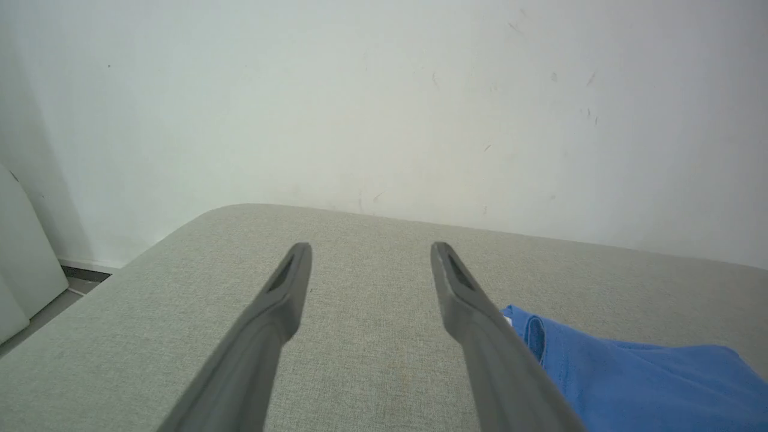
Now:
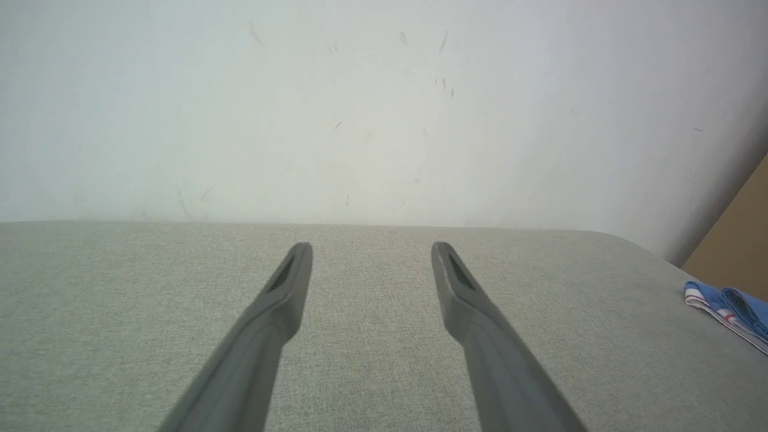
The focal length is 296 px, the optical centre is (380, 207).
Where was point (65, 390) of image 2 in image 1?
[345, 290]
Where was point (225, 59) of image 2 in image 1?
[412, 97]
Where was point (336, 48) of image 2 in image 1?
[496, 87]
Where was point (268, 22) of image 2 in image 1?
[447, 70]
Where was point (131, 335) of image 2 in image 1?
[371, 270]
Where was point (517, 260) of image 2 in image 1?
[655, 274]
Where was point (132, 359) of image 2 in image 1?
[376, 282]
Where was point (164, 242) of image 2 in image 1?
[366, 222]
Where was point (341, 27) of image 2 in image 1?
[502, 71]
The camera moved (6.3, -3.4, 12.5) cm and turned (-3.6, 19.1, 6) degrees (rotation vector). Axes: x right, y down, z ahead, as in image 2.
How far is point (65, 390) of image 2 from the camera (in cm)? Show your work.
In image 1: (345, 290)
Lens distortion: too large to triangulate
Depth by eye: about 16.7 cm
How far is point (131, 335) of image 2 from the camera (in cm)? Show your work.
In image 1: (371, 270)
Lens distortion: too large to triangulate
Depth by eye: about 20.9 cm
